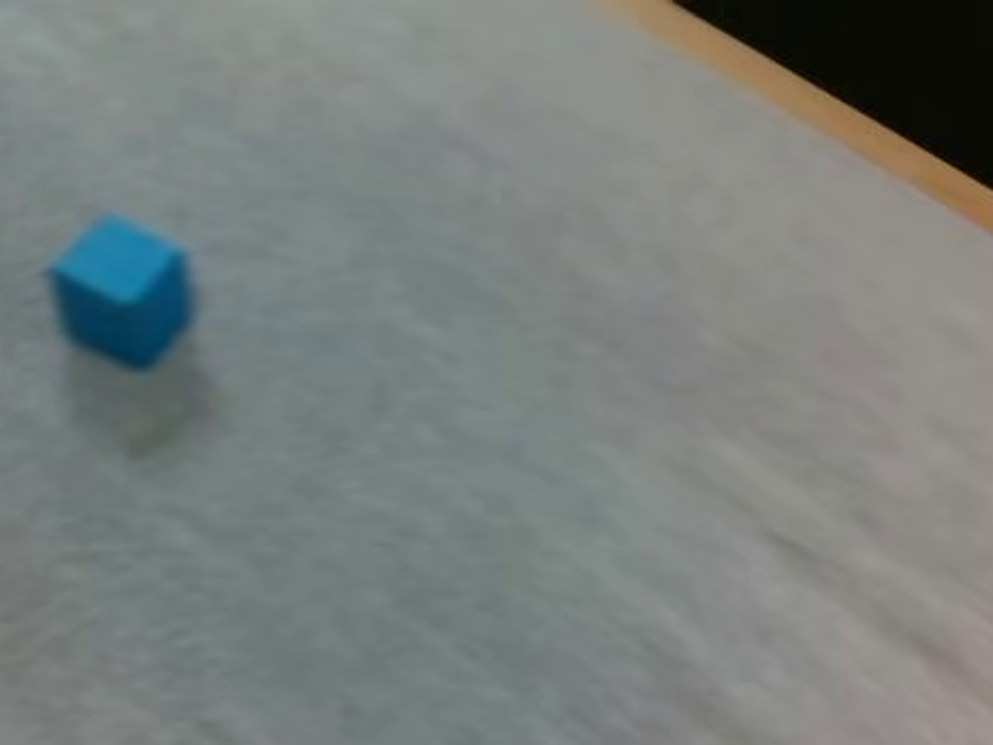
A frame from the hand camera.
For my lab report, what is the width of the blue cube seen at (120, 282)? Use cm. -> around 5.8 cm
